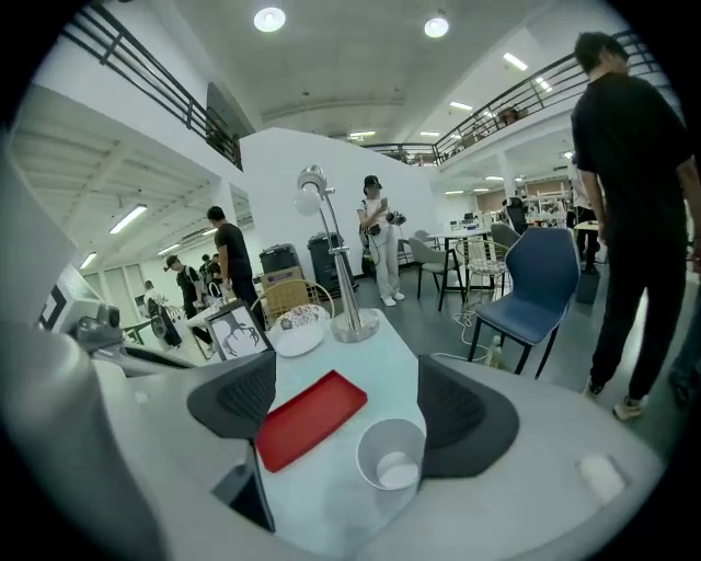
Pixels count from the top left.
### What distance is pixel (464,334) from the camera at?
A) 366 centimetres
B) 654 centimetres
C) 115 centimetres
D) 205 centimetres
C

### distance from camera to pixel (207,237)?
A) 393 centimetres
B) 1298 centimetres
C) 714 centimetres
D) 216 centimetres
A

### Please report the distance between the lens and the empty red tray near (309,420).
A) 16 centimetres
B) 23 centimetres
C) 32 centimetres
B

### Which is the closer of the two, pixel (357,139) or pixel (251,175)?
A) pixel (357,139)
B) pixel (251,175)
B

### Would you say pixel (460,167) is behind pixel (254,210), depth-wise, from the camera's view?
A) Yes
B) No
A

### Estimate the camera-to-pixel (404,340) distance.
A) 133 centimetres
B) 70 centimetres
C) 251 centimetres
A

